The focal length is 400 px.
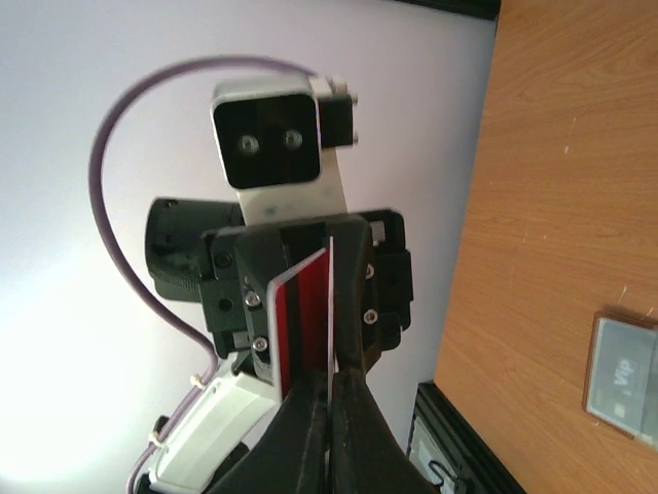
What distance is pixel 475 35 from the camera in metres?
0.74

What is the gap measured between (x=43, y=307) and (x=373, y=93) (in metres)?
0.70

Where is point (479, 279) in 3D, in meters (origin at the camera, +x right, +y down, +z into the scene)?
(0.240, 0.055, 0.639)

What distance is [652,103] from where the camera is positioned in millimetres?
374

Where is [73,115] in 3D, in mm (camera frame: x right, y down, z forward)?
(-421, -213, 658)

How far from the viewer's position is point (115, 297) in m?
0.71

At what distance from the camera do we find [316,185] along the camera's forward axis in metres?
0.20

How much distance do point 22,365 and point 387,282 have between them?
31.02 inches

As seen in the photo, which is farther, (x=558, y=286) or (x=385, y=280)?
(x=558, y=286)

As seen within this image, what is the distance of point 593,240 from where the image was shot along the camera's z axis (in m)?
0.42

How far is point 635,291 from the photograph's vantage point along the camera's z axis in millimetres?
371

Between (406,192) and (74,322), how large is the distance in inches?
25.54

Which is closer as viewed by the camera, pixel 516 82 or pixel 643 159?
pixel 643 159

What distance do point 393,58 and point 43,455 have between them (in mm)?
972

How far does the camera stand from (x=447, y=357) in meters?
0.72

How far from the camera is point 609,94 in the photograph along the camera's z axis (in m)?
0.42

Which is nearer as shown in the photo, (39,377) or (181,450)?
(181,450)
